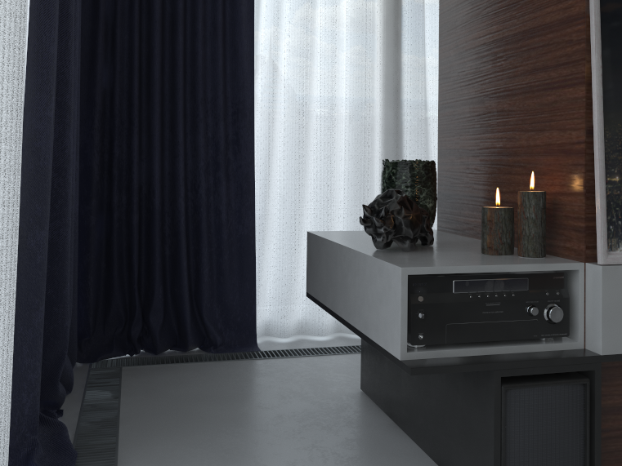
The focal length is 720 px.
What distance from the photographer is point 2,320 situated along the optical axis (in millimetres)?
1294

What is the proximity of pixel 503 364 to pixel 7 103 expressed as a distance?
106 centimetres

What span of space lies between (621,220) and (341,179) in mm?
1587

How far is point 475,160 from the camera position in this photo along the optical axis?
2.06 m

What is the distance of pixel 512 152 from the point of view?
186 centimetres

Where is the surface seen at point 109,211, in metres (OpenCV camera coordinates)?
(-0.75, -0.08, 2.72)

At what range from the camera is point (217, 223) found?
2.81 metres

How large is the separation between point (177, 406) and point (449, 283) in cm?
103

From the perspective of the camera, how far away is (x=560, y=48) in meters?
1.63

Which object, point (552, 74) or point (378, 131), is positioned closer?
point (552, 74)

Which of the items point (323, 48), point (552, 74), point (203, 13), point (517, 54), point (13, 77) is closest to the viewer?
point (13, 77)

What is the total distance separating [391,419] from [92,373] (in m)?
1.05

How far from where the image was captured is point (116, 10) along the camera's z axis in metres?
2.61

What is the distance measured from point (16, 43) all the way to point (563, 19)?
117 cm

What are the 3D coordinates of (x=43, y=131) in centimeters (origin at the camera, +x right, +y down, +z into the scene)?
(-61, -23, 166)

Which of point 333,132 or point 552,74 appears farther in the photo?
point 333,132

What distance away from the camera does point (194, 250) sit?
2825mm

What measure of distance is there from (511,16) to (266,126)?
4.20 feet

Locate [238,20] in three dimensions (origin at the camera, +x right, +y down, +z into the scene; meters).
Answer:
(-0.28, -0.82, 2.73)

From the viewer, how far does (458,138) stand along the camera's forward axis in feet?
7.10

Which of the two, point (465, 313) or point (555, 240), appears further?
point (555, 240)

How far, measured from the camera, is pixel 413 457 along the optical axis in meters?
1.83

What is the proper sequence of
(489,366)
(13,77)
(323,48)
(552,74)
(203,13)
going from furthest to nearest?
(323,48) → (203,13) → (552,74) → (489,366) → (13,77)
